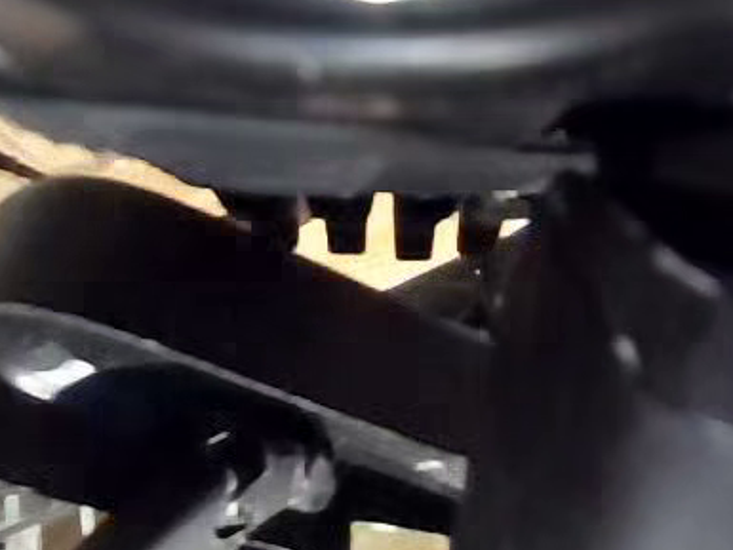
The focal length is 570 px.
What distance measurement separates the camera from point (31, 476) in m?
0.185

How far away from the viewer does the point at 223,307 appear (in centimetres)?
11.0

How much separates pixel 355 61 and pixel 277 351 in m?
0.072

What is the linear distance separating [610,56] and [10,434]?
20.0 centimetres

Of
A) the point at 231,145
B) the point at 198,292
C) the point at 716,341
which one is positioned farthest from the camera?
the point at 198,292

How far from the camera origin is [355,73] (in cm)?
5.3

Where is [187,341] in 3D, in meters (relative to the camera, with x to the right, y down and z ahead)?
(-0.033, 0.012, 0.105)

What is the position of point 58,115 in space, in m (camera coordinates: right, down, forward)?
(-0.033, -0.017, 0.062)

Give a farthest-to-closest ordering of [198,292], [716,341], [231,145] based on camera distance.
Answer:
[198,292], [231,145], [716,341]

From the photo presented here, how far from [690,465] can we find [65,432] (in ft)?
0.646

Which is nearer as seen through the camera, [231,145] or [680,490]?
[680,490]

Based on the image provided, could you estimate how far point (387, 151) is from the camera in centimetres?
6.4

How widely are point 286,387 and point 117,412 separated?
0.110 meters

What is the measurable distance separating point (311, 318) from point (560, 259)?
70 mm

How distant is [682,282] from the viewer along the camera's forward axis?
0.044m

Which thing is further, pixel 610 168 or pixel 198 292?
pixel 198 292

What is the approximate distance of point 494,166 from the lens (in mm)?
67

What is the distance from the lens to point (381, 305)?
125 mm

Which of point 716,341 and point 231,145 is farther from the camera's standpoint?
point 231,145

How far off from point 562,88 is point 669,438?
0.033 metres

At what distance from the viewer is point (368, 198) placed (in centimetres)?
12.7

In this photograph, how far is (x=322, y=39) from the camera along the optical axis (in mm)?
51

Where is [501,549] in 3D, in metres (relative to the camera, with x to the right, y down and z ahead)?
(0.015, 0.031, 0.062)
